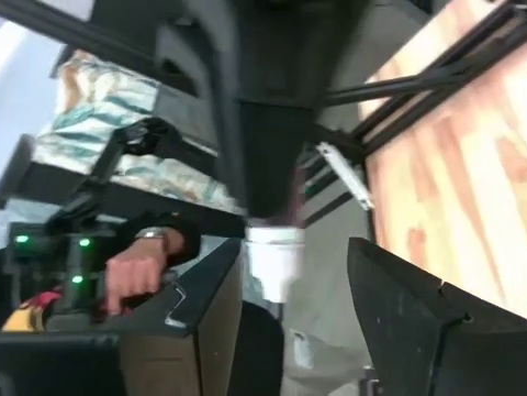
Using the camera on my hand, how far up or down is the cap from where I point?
Down by 0.1 inches.
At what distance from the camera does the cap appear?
4.4 inches.
